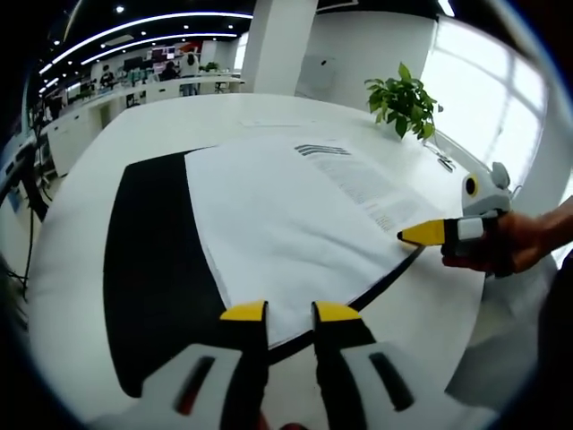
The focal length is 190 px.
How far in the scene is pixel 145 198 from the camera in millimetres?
182

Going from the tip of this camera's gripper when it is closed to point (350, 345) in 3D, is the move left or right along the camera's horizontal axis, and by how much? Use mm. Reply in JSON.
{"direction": "right", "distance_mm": 24}

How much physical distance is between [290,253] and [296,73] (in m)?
3.135

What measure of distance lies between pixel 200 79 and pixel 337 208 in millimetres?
2483

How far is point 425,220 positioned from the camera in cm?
24.1

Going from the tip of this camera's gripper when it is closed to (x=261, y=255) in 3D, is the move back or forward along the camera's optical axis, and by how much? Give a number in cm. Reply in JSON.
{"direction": "forward", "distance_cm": 4.4}

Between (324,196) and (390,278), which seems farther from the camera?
(324,196)

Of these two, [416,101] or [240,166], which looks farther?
[416,101]

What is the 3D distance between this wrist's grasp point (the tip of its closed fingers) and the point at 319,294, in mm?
32

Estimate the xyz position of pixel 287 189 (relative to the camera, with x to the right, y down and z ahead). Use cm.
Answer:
(-0.1, -3.2, 23.4)

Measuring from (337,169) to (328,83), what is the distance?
315.4 centimetres

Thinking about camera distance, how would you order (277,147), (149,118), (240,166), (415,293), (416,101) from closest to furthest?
(415,293)
(240,166)
(277,147)
(149,118)
(416,101)

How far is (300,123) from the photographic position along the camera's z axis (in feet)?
1.660

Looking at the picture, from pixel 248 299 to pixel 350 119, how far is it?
885 millimetres

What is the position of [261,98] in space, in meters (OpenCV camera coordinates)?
(-0.126, -0.541, 0.754)

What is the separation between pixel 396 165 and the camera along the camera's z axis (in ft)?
1.422

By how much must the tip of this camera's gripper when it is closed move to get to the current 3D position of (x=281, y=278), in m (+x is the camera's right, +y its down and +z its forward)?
(-0.009, -0.008, 0.031)

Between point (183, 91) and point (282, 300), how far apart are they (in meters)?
4.696

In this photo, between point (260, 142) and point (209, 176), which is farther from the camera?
point (260, 142)

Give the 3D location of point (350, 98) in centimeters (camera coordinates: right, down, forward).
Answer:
(94.1, -178.8, 237.5)

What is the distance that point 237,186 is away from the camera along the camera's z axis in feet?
0.734

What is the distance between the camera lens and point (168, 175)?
0.729ft

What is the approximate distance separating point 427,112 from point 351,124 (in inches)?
16.39

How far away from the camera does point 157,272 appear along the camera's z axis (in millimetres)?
126

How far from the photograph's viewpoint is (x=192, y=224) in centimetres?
17.2

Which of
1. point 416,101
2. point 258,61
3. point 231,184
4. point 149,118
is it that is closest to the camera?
point 231,184

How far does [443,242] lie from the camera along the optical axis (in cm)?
14.6
